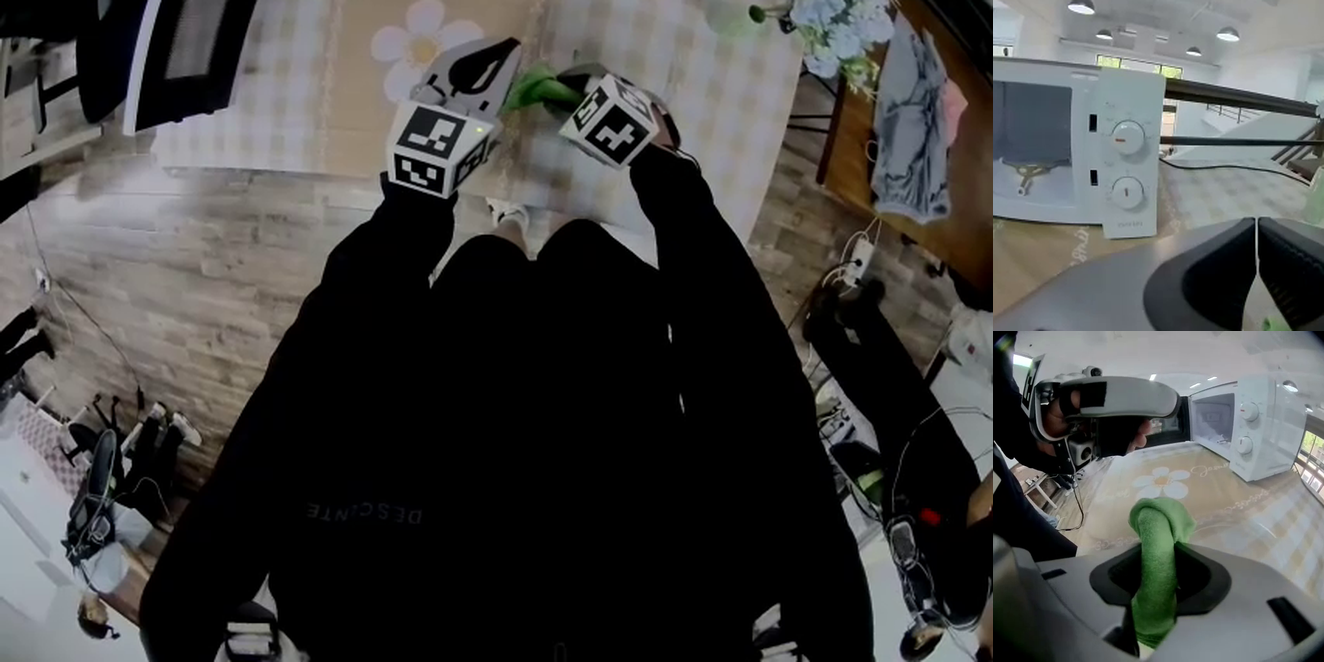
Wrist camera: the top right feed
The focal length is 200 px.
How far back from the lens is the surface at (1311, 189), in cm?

About 32.2 cm.

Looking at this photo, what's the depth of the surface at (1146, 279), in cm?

About 7.0 cm.

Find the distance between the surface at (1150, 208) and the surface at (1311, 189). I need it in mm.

About 312 mm.

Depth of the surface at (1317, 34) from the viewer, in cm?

About 210.0 cm.

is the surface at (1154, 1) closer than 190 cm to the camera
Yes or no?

No.

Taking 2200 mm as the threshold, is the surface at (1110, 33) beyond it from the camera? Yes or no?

Yes.

